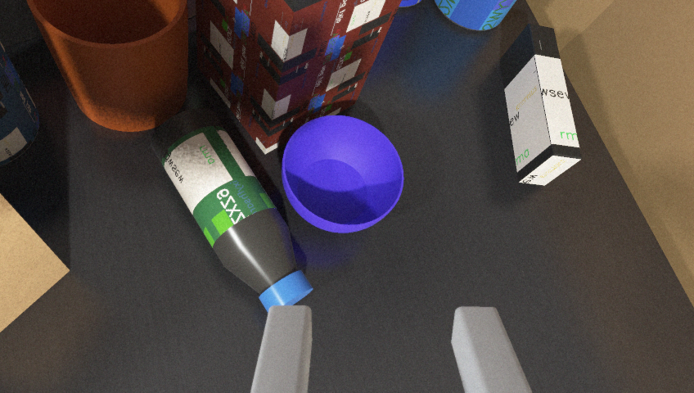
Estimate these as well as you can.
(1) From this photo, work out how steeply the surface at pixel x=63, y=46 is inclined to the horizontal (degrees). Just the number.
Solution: 89
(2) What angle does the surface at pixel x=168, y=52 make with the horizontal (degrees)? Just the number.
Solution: 89
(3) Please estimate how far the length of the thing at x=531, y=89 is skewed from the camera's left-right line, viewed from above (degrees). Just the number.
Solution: 90
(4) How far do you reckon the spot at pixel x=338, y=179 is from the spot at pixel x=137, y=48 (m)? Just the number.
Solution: 0.154
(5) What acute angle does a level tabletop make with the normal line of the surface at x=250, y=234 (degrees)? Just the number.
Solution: 79
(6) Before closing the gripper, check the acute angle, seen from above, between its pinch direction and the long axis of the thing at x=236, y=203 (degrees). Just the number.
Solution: 55
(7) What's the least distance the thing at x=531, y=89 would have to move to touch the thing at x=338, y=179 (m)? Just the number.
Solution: 0.117
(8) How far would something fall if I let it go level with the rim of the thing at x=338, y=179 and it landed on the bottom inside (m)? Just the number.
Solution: 0.035
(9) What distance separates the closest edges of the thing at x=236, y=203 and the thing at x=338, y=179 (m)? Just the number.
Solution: 0.010
